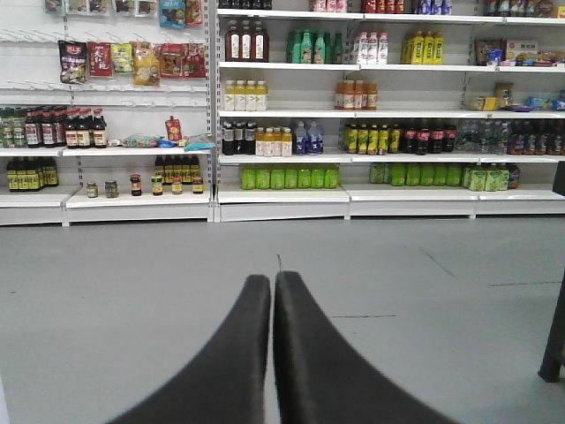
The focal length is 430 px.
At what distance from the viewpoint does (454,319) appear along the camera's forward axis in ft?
5.90

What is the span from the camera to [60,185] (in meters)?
2.98

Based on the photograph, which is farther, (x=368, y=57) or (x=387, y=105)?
(x=387, y=105)

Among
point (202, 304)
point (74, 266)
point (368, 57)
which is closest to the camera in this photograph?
point (202, 304)

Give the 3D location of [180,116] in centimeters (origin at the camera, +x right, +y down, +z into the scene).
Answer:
(-63.3, -53.2, 297.2)

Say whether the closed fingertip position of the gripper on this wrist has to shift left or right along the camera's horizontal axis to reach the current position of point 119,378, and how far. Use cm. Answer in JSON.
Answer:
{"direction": "left", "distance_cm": 49.6}

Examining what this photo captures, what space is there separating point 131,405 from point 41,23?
2.40 meters

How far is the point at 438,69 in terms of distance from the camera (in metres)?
2.77

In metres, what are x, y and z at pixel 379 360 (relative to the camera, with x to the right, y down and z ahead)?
(0.366, 0.579, 1.532)

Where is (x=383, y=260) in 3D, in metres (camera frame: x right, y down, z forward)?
(0.581, 0.348, 2.318)

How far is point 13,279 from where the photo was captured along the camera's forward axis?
6.651 feet

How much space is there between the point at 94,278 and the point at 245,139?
127.3 centimetres

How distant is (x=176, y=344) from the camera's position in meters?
1.59

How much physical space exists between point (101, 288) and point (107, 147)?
1.09 m

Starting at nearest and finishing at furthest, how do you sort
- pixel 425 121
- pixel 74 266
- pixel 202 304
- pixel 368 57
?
pixel 202 304
pixel 74 266
pixel 368 57
pixel 425 121

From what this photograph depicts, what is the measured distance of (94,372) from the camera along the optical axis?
1.44 m

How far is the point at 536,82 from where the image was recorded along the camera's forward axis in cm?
316.9

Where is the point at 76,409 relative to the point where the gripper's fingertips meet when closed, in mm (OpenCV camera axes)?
(-576, 597, 1165)

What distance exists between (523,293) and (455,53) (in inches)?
68.96

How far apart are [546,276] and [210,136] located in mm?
2109

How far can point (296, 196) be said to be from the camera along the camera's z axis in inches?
113.56

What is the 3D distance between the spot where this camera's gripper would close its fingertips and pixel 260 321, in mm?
19

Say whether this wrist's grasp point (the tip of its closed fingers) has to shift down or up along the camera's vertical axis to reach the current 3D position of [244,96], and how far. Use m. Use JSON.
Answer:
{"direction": "up", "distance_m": 0.630}

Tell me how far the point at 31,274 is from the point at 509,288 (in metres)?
2.25

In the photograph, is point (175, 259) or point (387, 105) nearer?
point (175, 259)

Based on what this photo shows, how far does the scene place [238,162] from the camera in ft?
9.17

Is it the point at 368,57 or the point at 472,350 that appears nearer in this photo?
the point at 472,350
